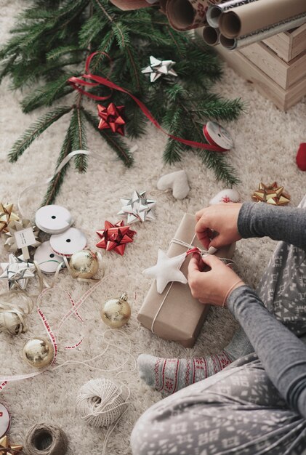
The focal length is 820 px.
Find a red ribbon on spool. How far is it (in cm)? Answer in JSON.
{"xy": [142, 107], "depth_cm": 188.8}
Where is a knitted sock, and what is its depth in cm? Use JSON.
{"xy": [190, 368], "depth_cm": 164.4}
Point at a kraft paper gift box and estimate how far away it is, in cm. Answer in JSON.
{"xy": [178, 296], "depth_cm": 165.9}
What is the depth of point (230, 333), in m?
1.722
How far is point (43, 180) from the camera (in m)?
1.887
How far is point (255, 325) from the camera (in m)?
1.475
